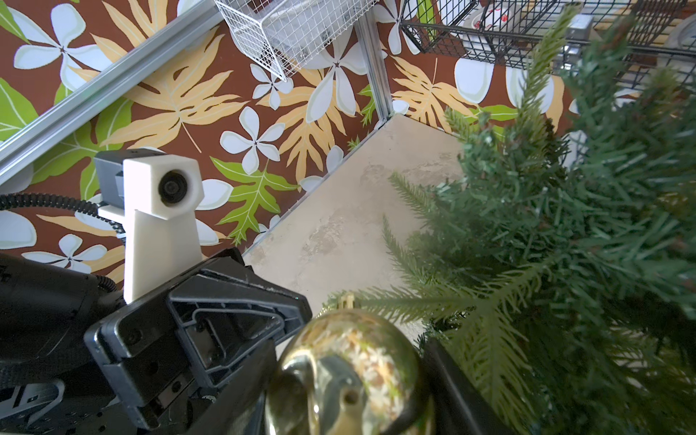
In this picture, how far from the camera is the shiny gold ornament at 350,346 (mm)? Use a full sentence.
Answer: The depth of the shiny gold ornament at 350,346 is 71 mm.
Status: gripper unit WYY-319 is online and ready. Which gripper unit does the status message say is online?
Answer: The gripper unit that is online is WYY-319.
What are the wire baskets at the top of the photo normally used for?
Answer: Holding or storing items
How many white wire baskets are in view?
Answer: One
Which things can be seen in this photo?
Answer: A shiny gold ball, an artificial evergreen tree, black gripper parts, a small camera on a white mount, wire baskets and a floral-patterned backdrop.
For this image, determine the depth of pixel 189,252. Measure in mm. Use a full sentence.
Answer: Pixel 189,252 appears at a camera distance of 175 mm.
